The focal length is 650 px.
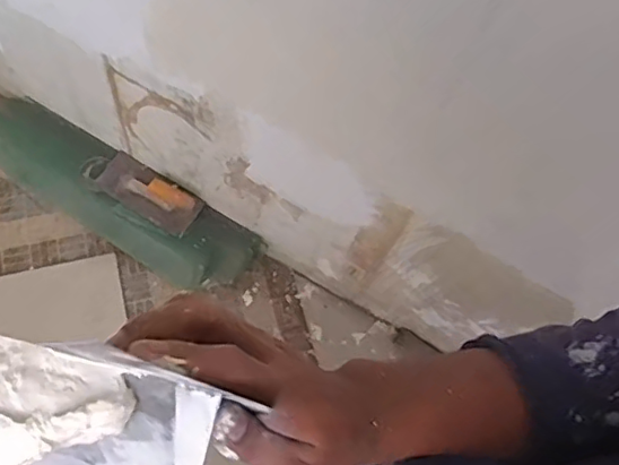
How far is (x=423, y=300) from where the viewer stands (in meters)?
1.365

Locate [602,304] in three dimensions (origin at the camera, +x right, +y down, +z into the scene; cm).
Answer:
(43.4, 10.9, 105.0)

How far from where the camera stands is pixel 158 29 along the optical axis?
1.029 metres

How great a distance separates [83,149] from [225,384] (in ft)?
4.603

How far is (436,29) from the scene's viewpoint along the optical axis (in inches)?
30.60

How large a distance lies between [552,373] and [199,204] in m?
1.174

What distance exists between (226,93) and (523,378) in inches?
31.54

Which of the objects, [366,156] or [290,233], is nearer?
[366,156]

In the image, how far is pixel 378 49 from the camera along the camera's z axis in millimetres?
833

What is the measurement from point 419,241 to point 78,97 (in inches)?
32.31

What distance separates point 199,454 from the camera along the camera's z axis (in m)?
0.264

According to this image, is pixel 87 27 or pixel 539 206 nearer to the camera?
pixel 539 206

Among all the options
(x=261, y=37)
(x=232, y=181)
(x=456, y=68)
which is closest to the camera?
(x=456, y=68)

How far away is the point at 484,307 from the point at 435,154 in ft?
1.322

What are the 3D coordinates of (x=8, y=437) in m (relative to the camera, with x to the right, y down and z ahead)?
(-0.125, 0.085, 0.257)

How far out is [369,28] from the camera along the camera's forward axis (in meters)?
0.812

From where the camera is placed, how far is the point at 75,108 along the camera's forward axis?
4.845ft

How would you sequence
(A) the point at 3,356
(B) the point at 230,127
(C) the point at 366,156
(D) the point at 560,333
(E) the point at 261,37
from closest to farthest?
(A) the point at 3,356 < (D) the point at 560,333 < (E) the point at 261,37 < (C) the point at 366,156 < (B) the point at 230,127

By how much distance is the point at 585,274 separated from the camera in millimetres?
1017

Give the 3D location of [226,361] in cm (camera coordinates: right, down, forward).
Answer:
(-3.4, 5.1, 25.9)

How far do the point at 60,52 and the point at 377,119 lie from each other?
27.26 inches

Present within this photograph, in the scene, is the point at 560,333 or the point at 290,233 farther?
the point at 290,233

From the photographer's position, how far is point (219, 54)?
3.279 feet
